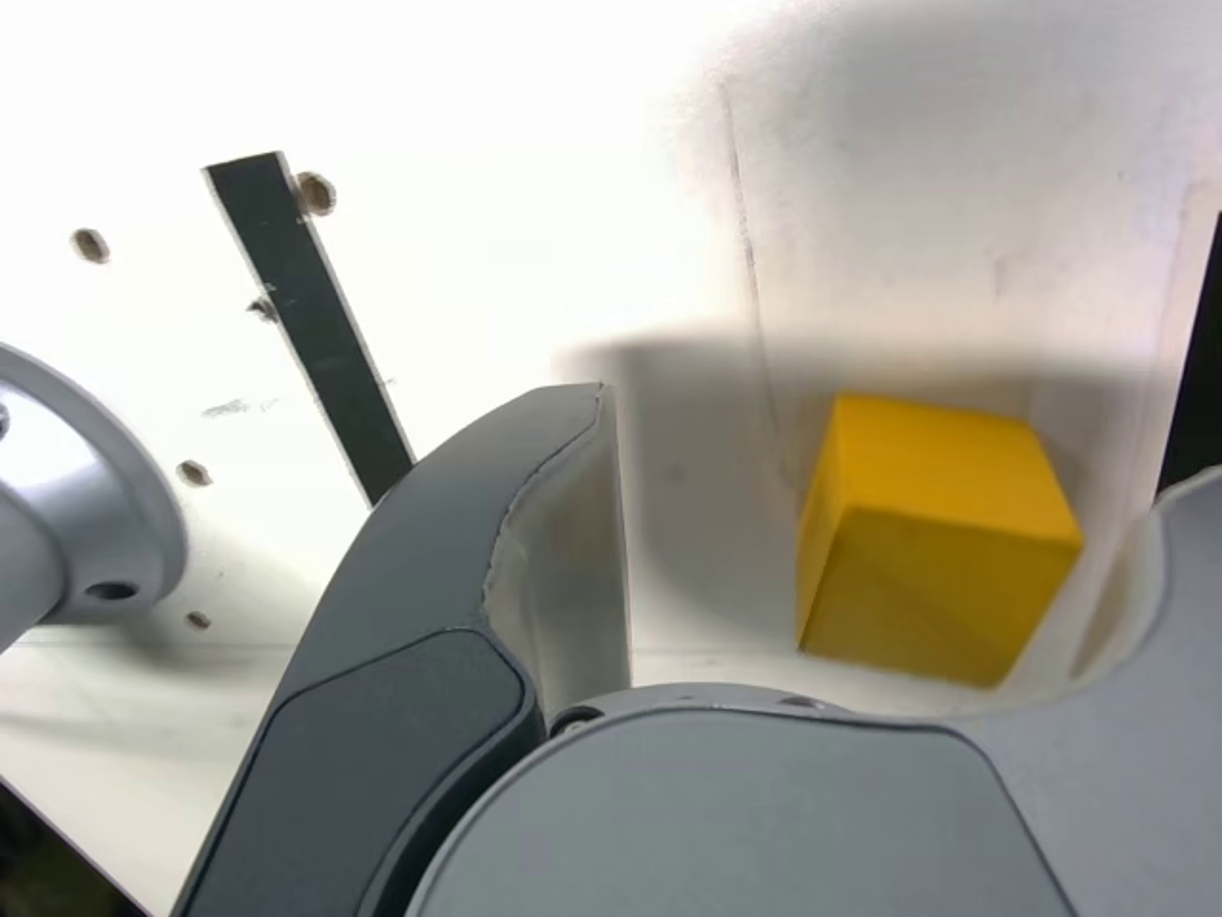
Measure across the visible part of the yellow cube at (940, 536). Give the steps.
True span ≈ 5.4 cm
Edge pixels: (915, 673), (964, 410)
Apparent span = √((964 − 915)² + (673 − 410)²) = 268 px
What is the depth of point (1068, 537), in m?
0.12
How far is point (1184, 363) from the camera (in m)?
0.14
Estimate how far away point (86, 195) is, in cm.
16.9
